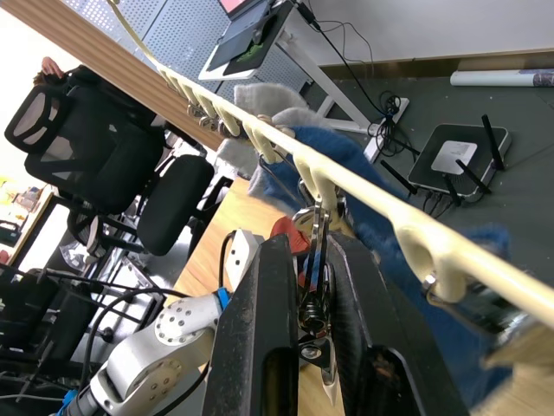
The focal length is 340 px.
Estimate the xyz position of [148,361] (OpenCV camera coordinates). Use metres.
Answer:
(-0.116, 0.143, 0.305)

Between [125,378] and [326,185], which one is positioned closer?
[326,185]

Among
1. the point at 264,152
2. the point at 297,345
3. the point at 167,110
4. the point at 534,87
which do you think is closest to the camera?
the point at 297,345

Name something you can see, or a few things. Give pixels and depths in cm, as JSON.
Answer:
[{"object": "small metal clip", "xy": [313, 285], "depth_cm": 8.8}]

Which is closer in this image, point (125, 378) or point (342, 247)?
point (342, 247)

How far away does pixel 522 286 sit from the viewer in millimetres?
62

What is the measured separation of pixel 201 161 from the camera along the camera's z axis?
1376 millimetres

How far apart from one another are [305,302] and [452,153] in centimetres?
105.9

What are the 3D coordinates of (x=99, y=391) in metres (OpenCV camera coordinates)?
(-0.161, 0.170, 0.304)

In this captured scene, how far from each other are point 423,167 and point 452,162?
82 millimetres

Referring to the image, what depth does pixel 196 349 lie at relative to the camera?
1.082 feet

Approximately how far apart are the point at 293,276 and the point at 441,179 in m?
1.03

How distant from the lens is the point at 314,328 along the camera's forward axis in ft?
0.28

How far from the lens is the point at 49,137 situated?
1428mm

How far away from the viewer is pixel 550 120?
3.056 feet

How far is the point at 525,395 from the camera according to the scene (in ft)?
0.79

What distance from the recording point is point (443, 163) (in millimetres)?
1000

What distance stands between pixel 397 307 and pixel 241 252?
28.9 centimetres
